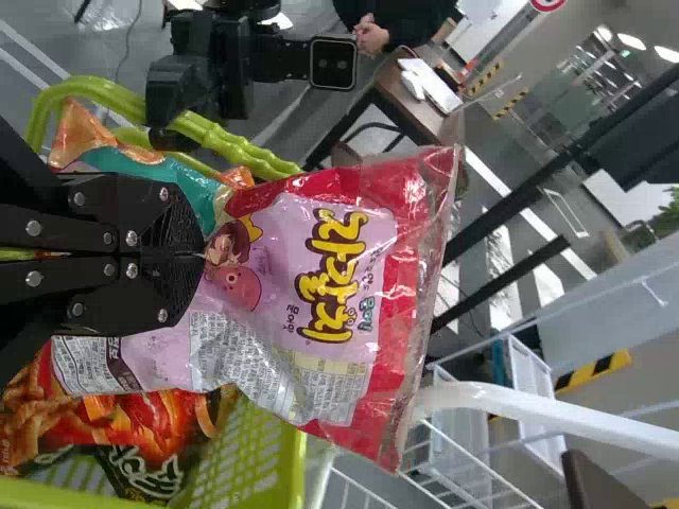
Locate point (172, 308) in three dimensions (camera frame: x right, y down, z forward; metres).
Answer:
(-0.064, 0.021, 0.155)

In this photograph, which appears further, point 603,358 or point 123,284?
point 603,358

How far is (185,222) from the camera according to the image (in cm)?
16.1

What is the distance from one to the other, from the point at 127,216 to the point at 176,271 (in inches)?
1.25

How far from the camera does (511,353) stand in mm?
1764

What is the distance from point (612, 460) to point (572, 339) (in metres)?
0.68

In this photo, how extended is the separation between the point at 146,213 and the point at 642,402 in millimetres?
1936

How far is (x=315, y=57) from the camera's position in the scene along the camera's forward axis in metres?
0.38

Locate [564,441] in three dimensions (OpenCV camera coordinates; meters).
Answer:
(0.837, 0.722, 1.571)

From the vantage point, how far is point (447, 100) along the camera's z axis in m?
1.42

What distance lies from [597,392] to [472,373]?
782mm

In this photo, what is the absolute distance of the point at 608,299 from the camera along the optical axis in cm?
196.9

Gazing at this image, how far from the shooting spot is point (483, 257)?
3.42 m

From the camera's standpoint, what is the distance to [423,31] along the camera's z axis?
1.55 meters

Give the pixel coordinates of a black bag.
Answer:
(144,471)

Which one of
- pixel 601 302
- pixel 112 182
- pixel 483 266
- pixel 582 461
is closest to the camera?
pixel 112 182

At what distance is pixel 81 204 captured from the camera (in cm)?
11.4

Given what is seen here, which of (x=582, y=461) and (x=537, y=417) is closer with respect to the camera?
(x=537, y=417)
